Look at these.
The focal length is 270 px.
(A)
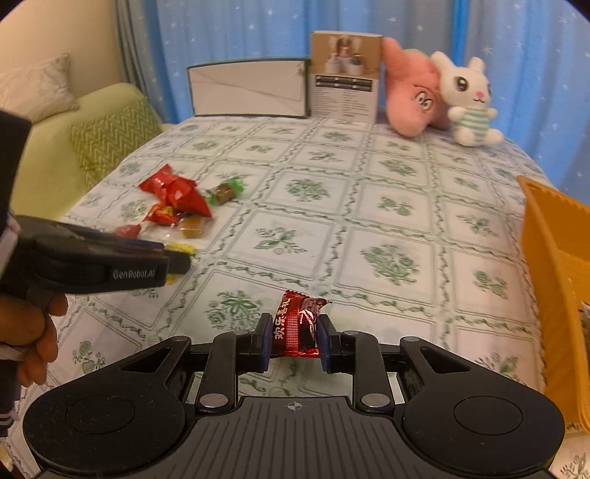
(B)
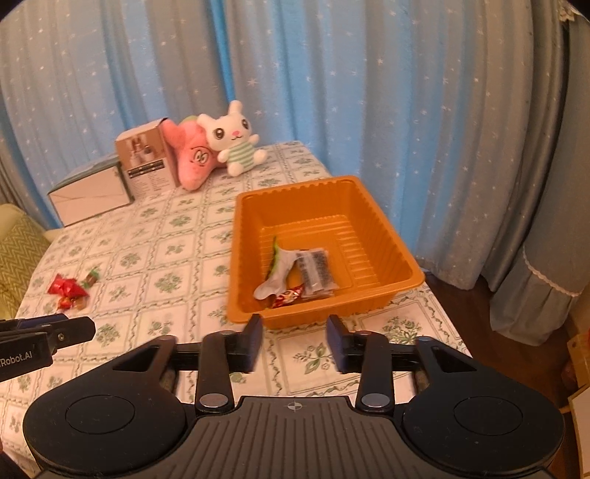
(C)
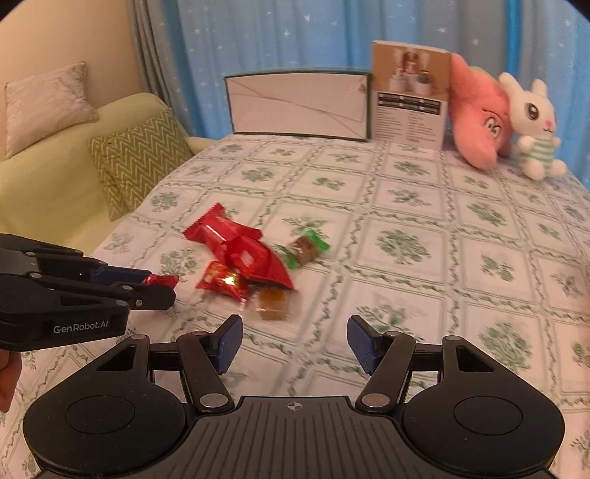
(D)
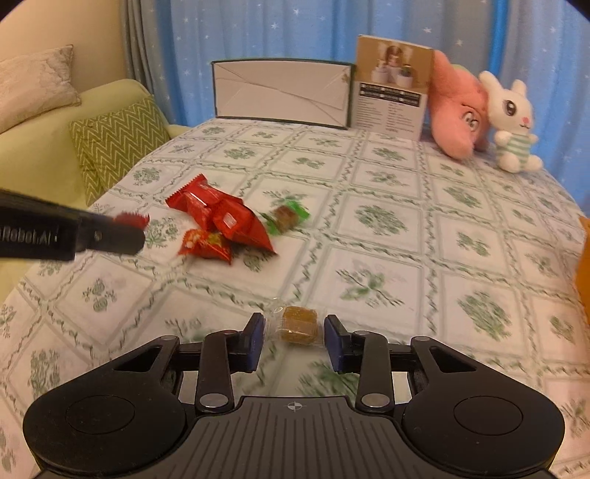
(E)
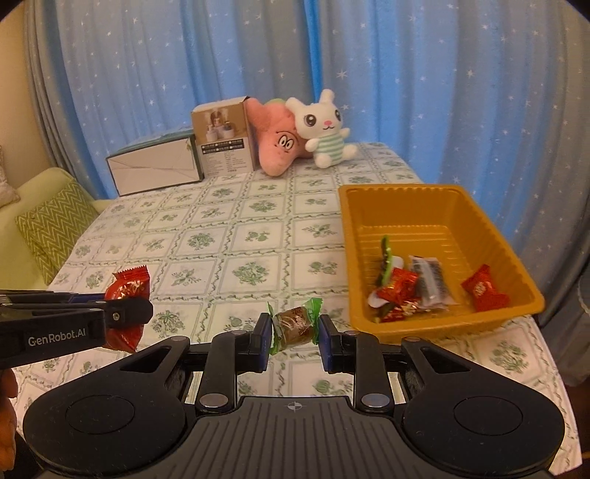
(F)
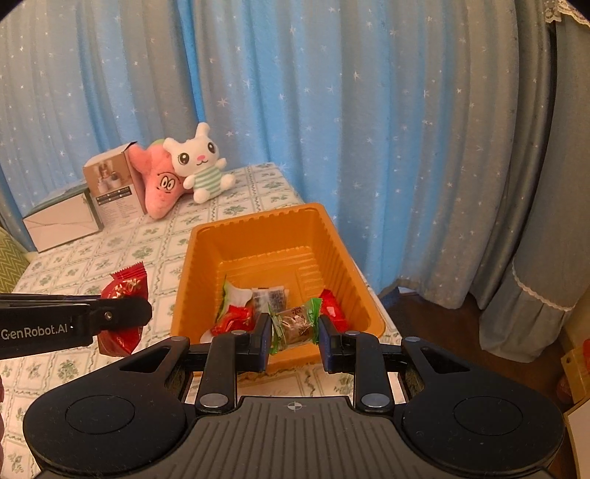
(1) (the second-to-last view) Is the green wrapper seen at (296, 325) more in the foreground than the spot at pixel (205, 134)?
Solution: Yep.
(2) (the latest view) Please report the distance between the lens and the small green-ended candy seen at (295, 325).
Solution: 14.1 centimetres.
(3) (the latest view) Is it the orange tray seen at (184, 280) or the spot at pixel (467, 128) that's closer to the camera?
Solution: The orange tray seen at (184, 280) is closer.
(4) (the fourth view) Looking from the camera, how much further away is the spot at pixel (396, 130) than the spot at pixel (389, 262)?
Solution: Depth difference is 22.3 centimetres.
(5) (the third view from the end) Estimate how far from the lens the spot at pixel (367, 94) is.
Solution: Depth: 42.2 centimetres.
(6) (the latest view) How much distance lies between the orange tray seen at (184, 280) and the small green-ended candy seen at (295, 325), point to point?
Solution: Somewhere around 24.0 centimetres.
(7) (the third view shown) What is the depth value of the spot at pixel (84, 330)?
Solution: It's about 10.1 centimetres away.
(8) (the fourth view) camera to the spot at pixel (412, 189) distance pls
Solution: 30.6 centimetres, roughly.
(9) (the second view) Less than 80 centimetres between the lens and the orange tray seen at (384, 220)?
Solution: Yep.
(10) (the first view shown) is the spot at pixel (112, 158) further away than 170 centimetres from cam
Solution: Nope.
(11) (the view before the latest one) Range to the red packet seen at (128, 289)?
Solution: 17.1 centimetres, roughly.
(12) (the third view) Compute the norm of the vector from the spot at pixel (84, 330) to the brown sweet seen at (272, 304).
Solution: I'd say 13.2 centimetres.
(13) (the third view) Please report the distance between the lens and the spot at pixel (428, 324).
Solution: Depth: 18.7 centimetres.
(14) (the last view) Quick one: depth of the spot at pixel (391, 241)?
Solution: Roughly 110.4 centimetres from the viewpoint.
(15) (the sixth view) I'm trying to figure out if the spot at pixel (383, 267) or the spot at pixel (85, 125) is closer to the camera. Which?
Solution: The closer one is the spot at pixel (85, 125).
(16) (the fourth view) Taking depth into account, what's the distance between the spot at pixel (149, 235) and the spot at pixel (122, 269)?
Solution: Close to 4.7 centimetres.
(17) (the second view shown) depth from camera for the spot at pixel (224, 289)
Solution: Close to 39.5 centimetres.
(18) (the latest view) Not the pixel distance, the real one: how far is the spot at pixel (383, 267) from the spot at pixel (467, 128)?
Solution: Best guess: 68.6 centimetres.
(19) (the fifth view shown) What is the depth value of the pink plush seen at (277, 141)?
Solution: Depth: 62.6 centimetres.
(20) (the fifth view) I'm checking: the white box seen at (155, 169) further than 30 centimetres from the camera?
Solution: Yep.
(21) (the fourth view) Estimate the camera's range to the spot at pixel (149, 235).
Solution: Looks like 24.6 centimetres.
